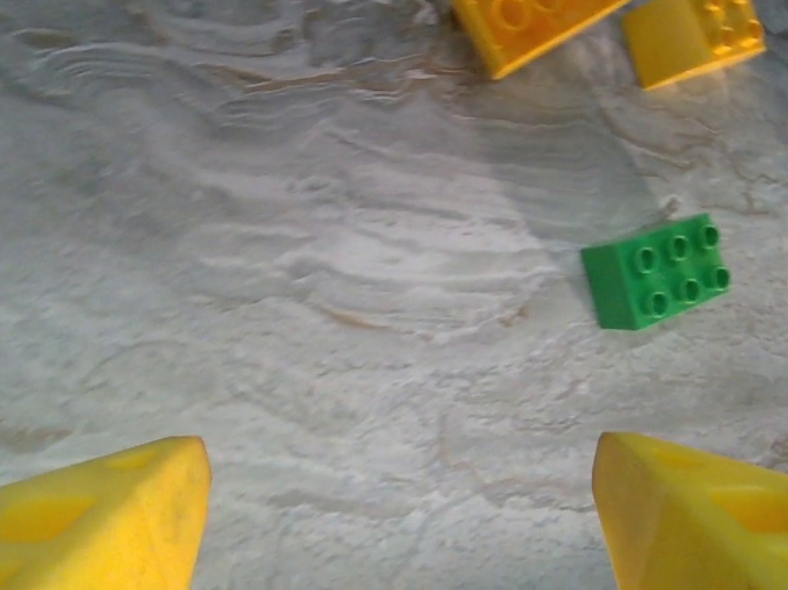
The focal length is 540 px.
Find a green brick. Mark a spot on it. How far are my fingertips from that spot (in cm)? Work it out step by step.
Where the fingertips would meet: pixel (399, 465), depth ≈ 9.3 cm
Green brick: pixel (658, 271), depth ≈ 18.9 cm
Forward = object depth − fingertip depth = 18.9 − 9.3 = 9.6 cm
Right of the fingertips ≈ 9.3 cm
Down from the fingertips ≈ -3.3 cm
Distance = √(forward² + right² + down²) = √(9.6² + 9.3² + (-3.3)²) = 13.8 cm
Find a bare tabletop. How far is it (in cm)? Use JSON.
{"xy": [290, 278], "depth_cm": 16.4}
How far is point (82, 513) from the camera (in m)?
0.07
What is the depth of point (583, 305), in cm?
20.1
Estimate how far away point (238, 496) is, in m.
0.15
